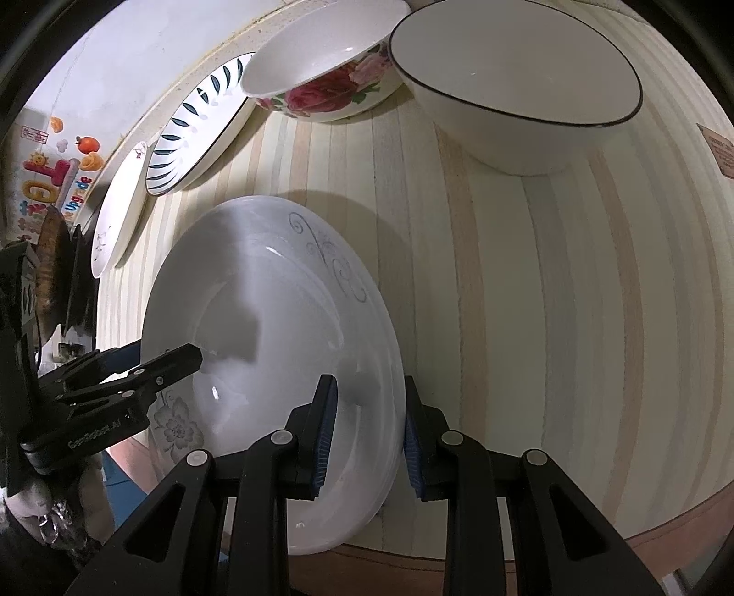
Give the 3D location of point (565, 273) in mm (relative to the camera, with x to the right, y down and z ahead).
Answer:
(93, -17, 106)

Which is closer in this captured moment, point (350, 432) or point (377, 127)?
point (350, 432)

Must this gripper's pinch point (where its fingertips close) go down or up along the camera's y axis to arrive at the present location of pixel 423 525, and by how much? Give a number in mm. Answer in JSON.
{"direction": "down", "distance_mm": 80}

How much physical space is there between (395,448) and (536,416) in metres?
0.071

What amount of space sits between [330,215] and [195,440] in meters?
0.175

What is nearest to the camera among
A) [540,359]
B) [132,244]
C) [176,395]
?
[540,359]

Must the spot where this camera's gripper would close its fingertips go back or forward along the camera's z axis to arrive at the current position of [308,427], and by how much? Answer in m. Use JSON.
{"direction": "back", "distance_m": 0.050}

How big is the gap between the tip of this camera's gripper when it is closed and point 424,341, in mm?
35

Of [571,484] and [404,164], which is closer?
[571,484]

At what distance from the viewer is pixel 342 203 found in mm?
151

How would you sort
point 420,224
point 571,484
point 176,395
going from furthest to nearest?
1. point 176,395
2. point 420,224
3. point 571,484

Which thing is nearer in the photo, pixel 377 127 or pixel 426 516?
pixel 426 516

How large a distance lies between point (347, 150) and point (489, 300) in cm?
12.1

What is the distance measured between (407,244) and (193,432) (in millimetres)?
184

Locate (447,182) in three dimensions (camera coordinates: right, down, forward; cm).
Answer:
(4.3, -6.6, 13.0)

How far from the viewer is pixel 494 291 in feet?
0.391

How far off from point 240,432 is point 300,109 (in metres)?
0.192

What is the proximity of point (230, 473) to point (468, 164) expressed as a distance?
0.538 feet

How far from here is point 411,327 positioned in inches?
5.21

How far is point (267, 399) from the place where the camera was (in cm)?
14.6

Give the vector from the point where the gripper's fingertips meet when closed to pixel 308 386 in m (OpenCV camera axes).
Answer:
(-0.028, 0.000, 0.005)

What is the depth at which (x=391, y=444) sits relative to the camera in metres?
0.088

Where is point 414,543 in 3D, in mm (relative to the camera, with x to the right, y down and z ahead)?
(28, 133, 119)

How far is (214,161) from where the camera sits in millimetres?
187

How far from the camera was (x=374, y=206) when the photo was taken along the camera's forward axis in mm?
144

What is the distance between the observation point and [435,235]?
0.131 m

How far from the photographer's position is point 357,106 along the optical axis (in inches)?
5.00
